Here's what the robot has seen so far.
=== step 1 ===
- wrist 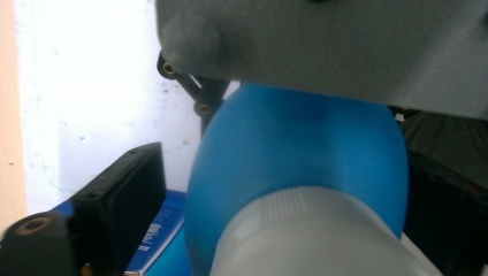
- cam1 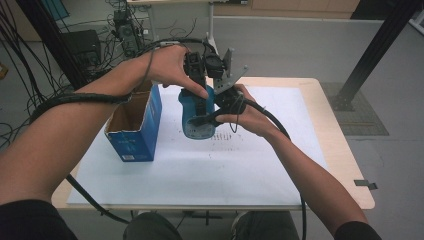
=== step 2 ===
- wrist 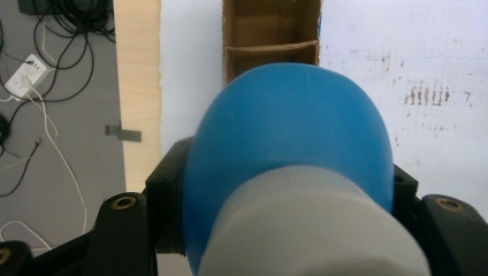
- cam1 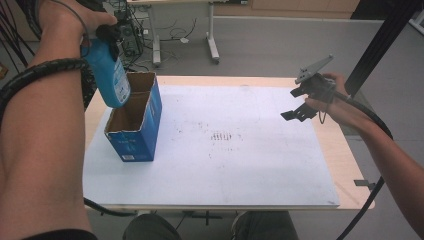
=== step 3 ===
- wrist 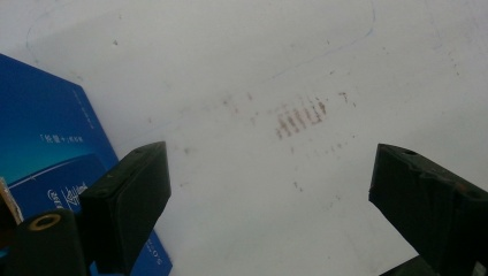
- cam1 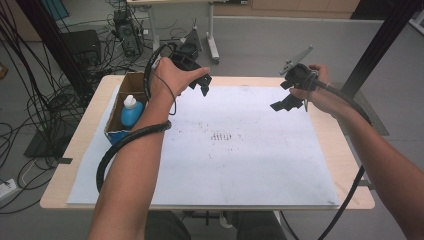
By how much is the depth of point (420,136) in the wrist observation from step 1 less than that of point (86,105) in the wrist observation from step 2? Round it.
0.71m
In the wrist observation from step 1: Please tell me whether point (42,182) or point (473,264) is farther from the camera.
point (42,182)
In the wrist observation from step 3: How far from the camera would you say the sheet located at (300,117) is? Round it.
approximately 0.32m
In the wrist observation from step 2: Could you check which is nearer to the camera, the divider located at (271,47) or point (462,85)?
the divider located at (271,47)
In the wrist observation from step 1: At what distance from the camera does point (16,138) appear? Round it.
approximately 0.38m
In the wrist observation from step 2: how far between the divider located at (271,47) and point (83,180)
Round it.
approximately 1.30m
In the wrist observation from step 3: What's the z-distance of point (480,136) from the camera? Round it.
approximately 0.34m
